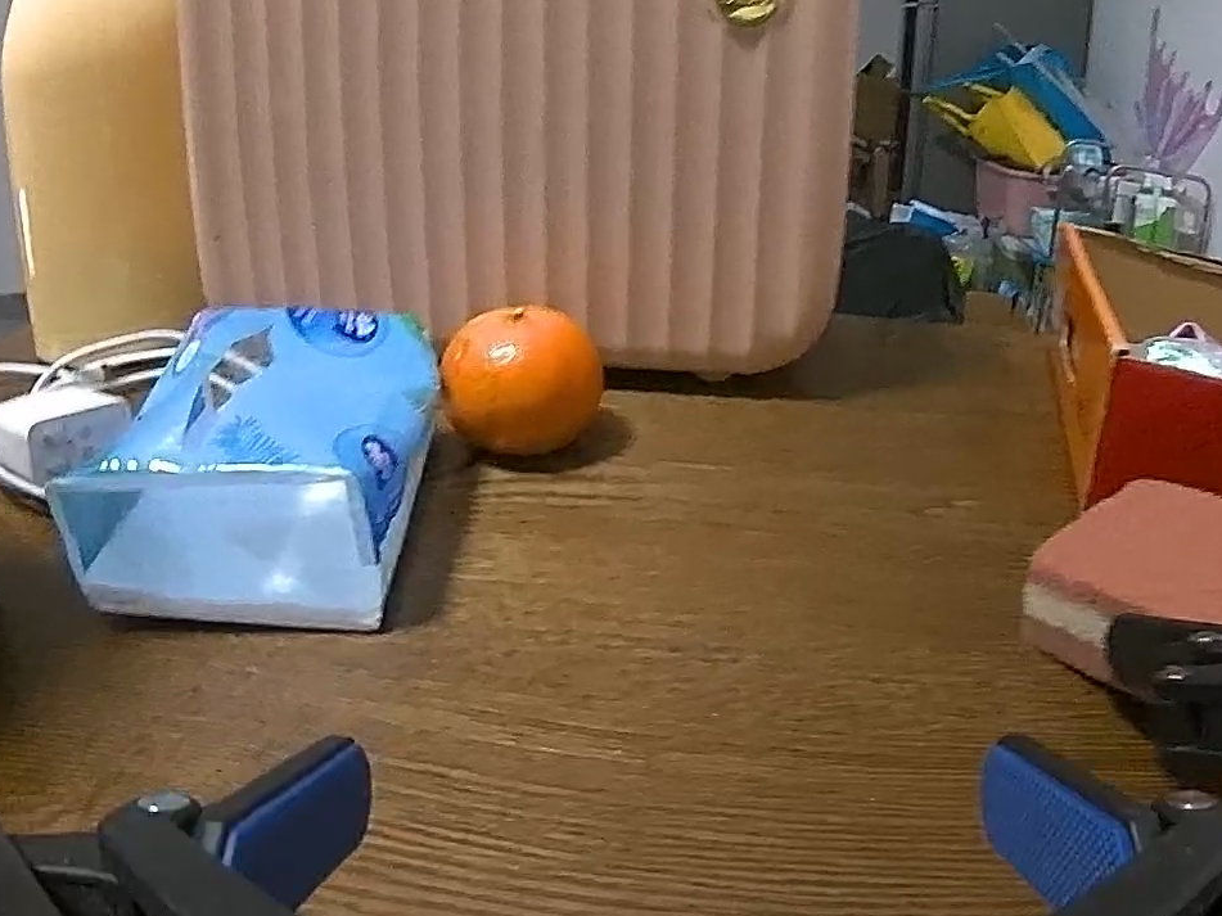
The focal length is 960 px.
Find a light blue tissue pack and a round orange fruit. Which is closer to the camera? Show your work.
Light blue tissue pack: at (252, 459), depth: about 24.5 cm
Round orange fruit: at (519, 379), depth: about 34.5 cm
Comparison: 24.5 < 34.5
Closer to the camera: light blue tissue pack
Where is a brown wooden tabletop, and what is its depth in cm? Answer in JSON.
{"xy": [711, 577], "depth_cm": 30.5}
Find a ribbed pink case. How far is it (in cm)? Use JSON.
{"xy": [517, 114], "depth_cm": 36.6}
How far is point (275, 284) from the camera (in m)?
0.408
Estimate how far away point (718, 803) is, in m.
0.221
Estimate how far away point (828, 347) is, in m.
0.489
